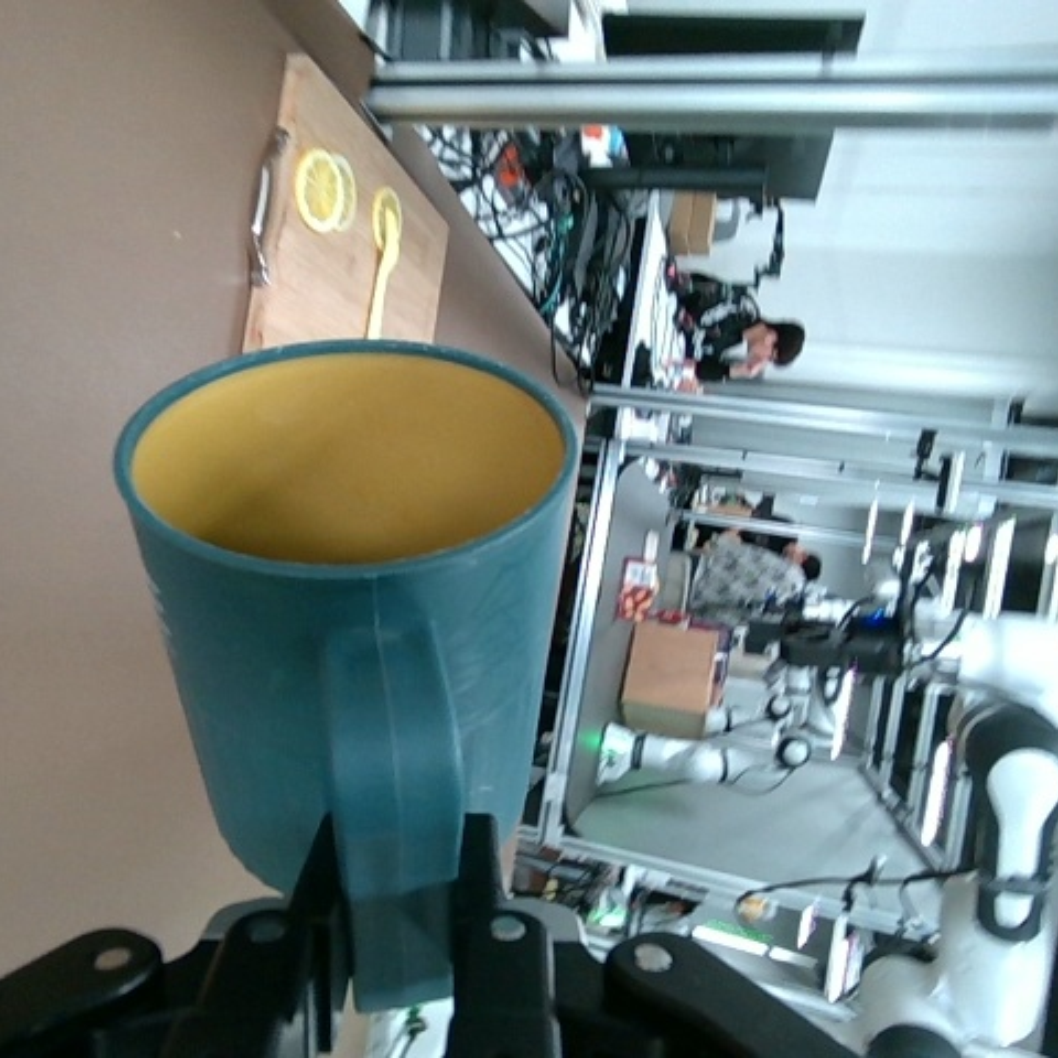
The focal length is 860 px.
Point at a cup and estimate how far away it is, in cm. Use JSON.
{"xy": [349, 505], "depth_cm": 19.0}
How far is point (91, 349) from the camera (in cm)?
49.3
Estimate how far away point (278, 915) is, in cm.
12.1
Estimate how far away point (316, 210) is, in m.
0.671
